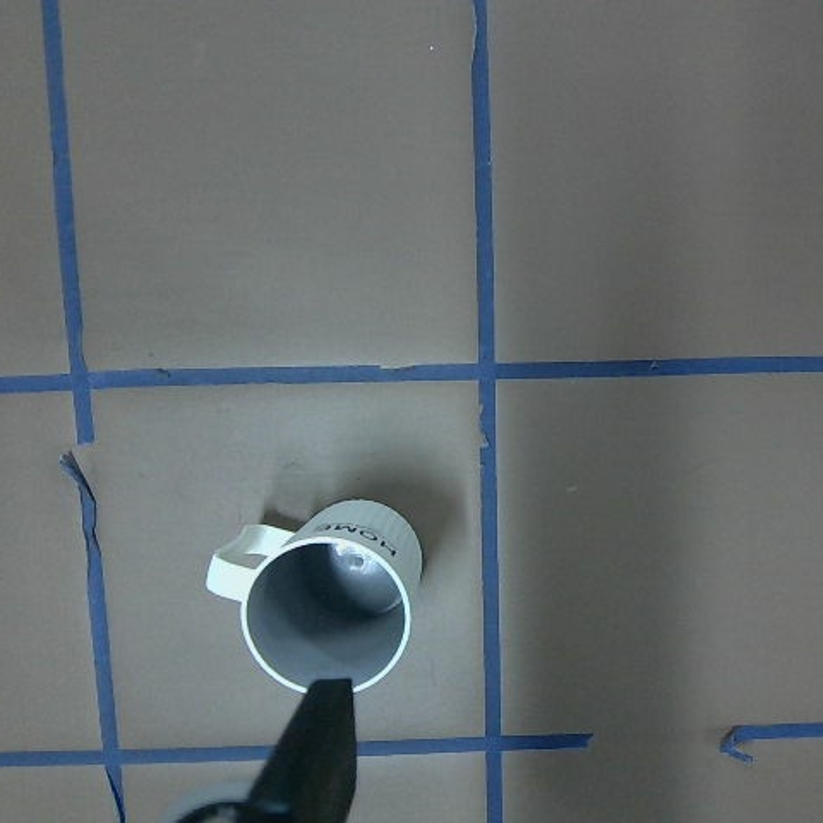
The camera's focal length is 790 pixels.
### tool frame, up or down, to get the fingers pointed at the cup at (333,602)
down

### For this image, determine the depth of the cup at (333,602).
49.3 centimetres

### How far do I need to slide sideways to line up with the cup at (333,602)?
13.6 centimetres left

